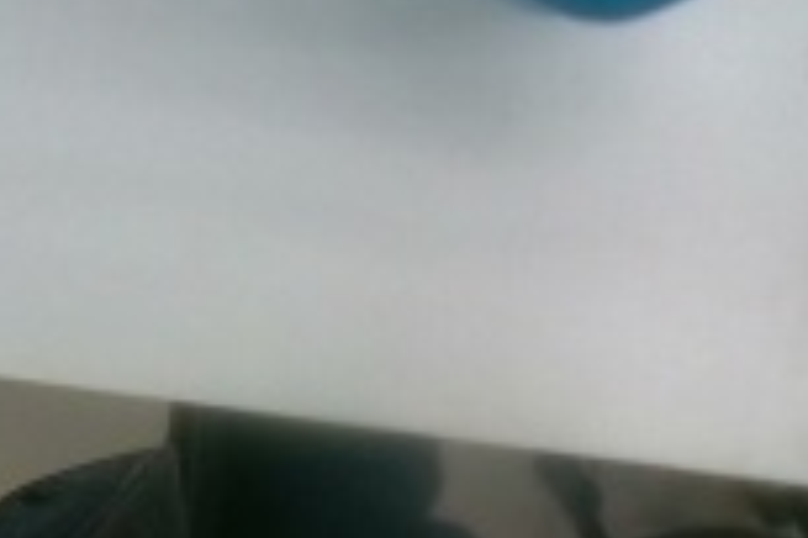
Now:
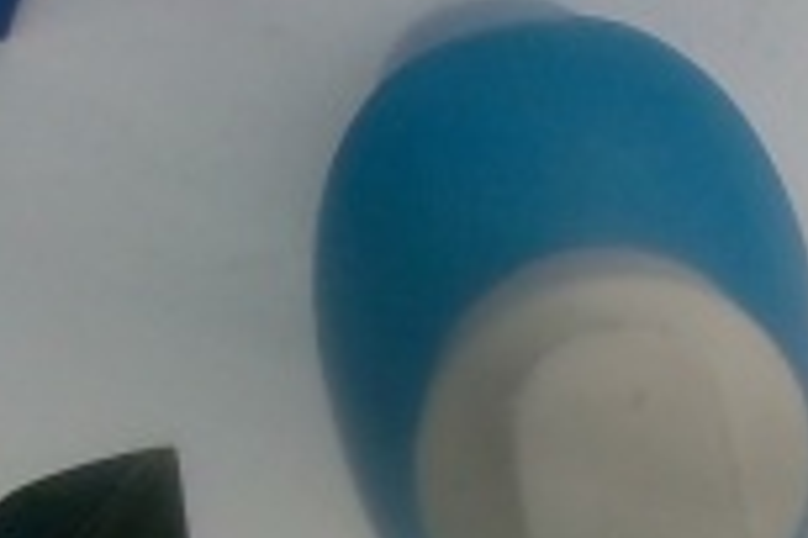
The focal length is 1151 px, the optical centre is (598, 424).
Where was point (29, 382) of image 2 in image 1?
[98, 138]
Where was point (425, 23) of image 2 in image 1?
out of view
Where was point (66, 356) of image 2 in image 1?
[123, 102]
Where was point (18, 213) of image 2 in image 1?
out of view
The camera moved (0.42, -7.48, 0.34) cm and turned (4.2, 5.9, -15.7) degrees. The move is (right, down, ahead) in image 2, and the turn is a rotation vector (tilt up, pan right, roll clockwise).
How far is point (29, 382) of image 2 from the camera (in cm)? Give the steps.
Same point in image 1: (98, 138)
Lens distortion: small
Without the rotation = (98, 138) rotated by (-4.2, -5.9, 15.7) degrees = (53, 70)
Shift in y = 70 − 382 = -312 px
Pixels from centre = 70 − 424 = -354 px
Depth = (focal length × move down − pixels from centre × move ahead) ÷ shift = (1151 × (-7.48) − (-354) × 0.34) ÷ (-312) = (-8609.48 − (-120.36)) ÷ (-312) = -8489.12 ÷ (-312) = 27.2 cm
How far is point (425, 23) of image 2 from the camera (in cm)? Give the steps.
Same point in image 1: out of view, so can't triangulate
Estimated depth ≈ 25.6 cm
